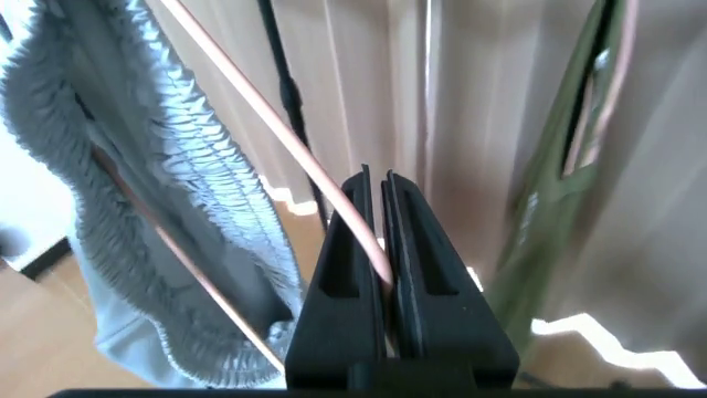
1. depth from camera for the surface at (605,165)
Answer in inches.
24.7 inches
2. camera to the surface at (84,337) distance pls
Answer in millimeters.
1305 millimeters
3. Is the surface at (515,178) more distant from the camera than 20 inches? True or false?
true
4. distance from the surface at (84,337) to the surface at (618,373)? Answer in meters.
1.748 meters
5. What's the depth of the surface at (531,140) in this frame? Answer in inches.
26.0 inches
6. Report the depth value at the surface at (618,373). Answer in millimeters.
945 millimeters
